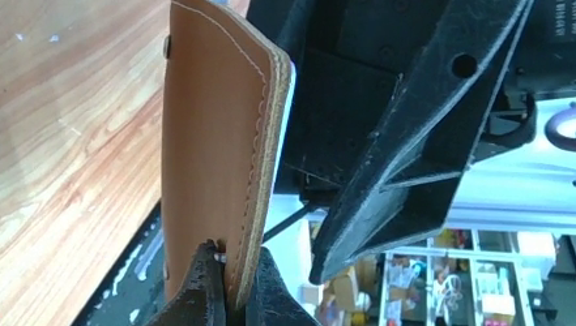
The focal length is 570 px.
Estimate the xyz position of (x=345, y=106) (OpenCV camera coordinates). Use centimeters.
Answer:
(2.2, -2.2, 22.4)

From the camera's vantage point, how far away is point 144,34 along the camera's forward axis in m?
0.367

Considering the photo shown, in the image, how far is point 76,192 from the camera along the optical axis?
0.962 feet

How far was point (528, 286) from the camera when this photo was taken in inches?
192.64

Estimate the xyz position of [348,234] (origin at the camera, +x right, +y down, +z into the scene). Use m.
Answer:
(0.017, 0.021, 0.164)

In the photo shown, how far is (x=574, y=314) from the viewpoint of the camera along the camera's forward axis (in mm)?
4716

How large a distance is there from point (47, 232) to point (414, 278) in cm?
503.0

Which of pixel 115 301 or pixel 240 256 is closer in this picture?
pixel 240 256

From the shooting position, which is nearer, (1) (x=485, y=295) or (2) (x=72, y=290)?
(2) (x=72, y=290)

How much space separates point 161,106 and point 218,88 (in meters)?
0.279

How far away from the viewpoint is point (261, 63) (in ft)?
0.338

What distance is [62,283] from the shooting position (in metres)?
0.280

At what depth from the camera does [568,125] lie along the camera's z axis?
0.369 metres

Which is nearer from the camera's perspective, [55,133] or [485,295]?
[55,133]

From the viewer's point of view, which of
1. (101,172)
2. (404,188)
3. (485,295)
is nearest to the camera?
(404,188)

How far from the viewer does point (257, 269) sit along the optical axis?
0.388 feet

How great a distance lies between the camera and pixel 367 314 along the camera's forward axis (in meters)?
4.766

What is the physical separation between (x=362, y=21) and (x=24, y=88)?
153mm

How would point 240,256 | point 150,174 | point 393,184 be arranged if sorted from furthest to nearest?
1. point 150,174
2. point 393,184
3. point 240,256

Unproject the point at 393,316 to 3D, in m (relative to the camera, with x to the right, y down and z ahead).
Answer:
(0.875, 1.286, 4.750)

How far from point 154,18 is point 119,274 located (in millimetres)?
172

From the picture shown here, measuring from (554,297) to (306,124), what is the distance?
523.0 cm

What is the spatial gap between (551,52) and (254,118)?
0.202 meters
